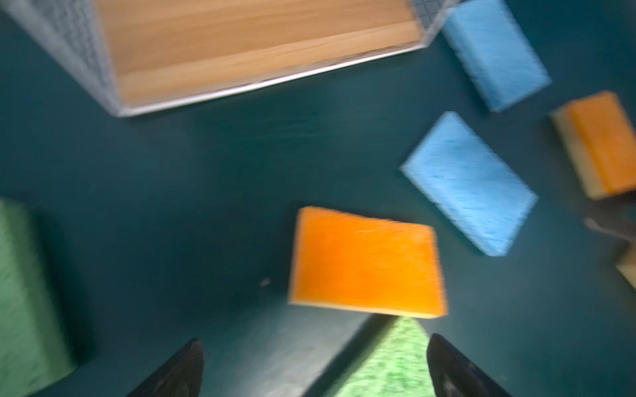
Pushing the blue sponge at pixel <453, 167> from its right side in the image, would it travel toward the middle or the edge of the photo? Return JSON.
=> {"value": "the middle"}
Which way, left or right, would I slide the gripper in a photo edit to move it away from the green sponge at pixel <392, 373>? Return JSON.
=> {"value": "left"}
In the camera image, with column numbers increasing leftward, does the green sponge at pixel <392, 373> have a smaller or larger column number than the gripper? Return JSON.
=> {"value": "smaller"}
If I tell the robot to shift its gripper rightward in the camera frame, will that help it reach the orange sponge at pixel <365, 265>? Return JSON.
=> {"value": "yes"}
